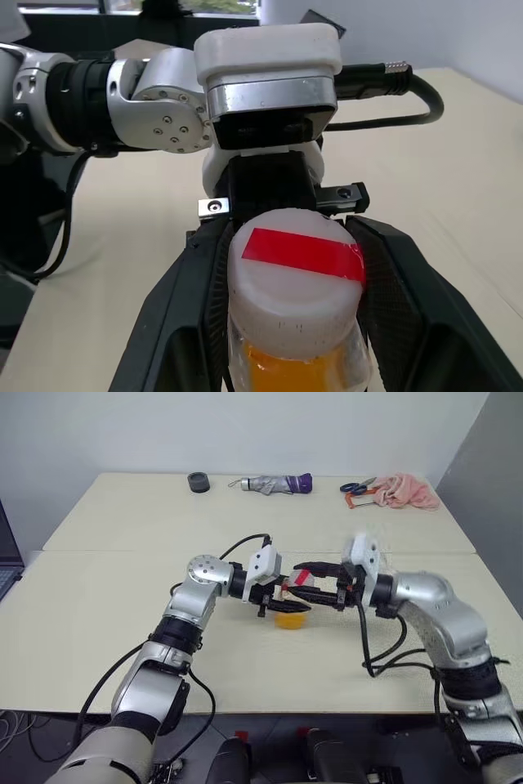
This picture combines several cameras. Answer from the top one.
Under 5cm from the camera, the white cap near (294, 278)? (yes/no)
No.

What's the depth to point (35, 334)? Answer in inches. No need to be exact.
9

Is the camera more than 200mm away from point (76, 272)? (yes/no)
Yes.

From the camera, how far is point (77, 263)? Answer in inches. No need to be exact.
11

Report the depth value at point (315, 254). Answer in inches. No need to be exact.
3

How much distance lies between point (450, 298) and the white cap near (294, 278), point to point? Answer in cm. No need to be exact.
3

